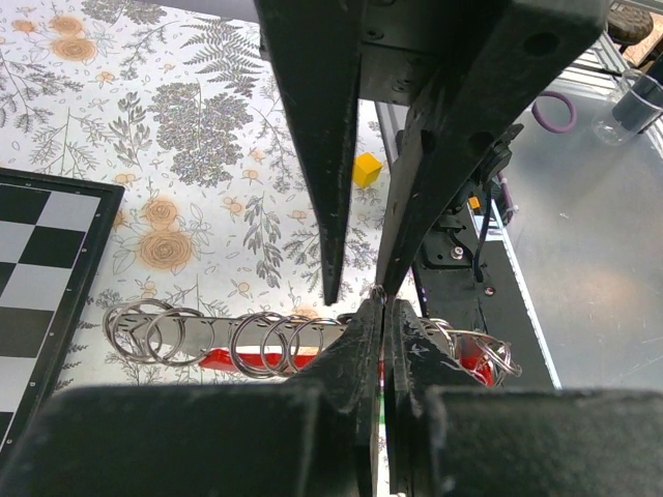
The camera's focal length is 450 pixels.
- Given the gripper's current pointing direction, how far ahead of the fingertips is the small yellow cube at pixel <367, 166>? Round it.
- 31cm.
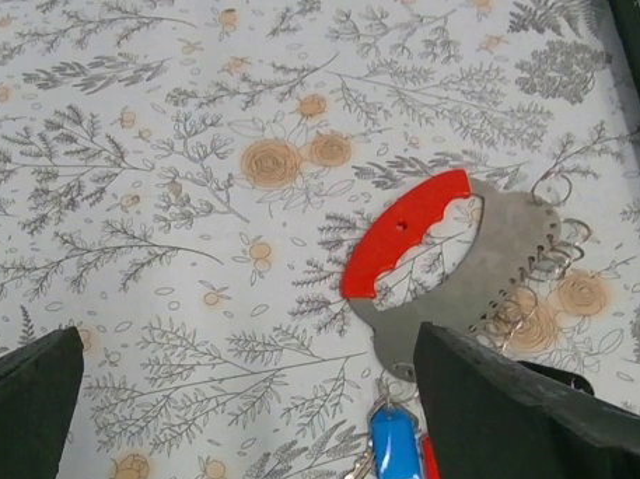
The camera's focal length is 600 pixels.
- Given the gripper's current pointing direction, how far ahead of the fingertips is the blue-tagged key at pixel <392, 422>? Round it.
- 6cm.
